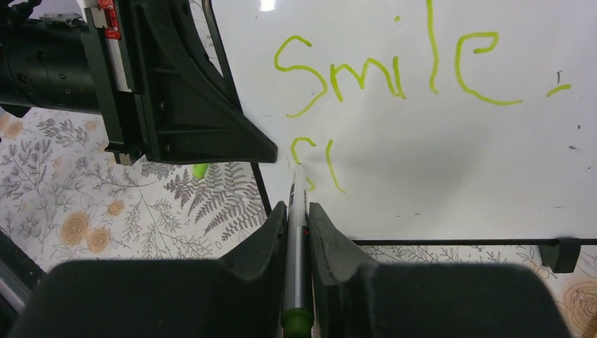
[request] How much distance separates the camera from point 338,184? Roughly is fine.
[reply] Point 338,184 sits about 24 centimeters away.
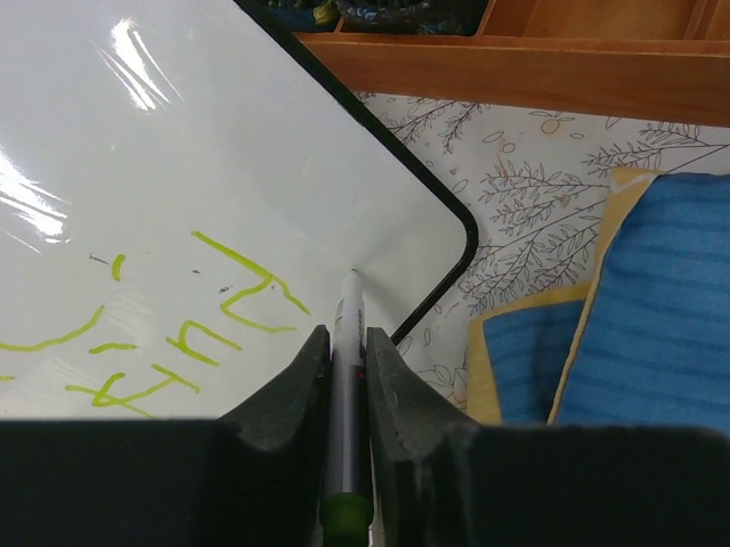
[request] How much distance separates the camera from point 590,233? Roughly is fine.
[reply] Point 590,233 sits about 23 centimeters away.
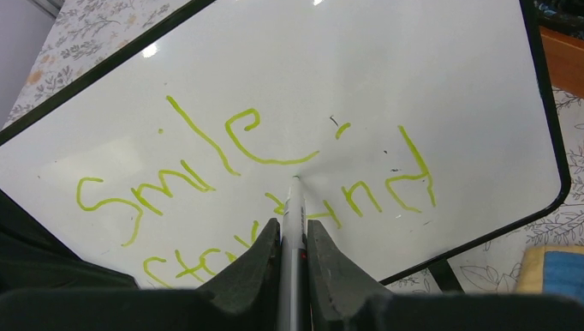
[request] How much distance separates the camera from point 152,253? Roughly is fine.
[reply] Point 152,253 sits about 24 centimeters away.
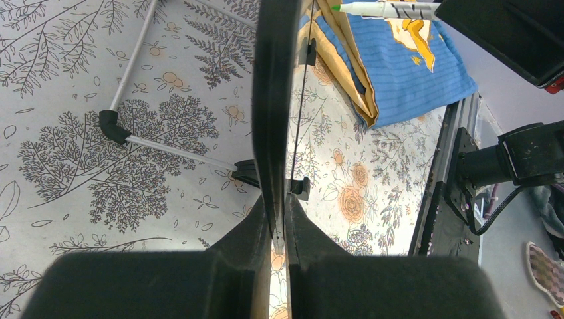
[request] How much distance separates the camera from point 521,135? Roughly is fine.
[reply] Point 521,135 sits about 41 centimeters away.
